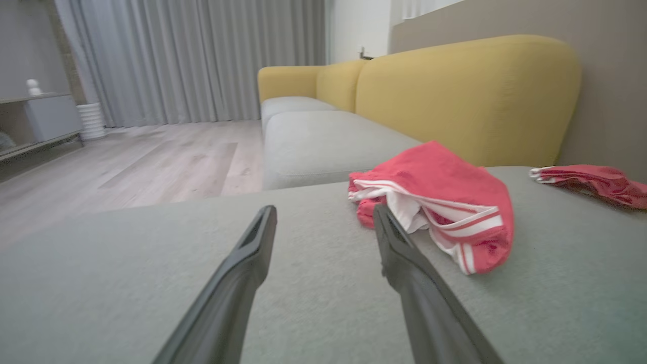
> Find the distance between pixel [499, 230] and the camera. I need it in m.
0.217m.
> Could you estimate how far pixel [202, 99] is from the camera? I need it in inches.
129.2in.
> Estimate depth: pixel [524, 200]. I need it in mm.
384mm.
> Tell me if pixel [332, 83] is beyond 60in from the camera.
Yes.
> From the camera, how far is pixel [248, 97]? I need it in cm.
341.5cm.
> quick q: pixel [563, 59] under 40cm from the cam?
No.
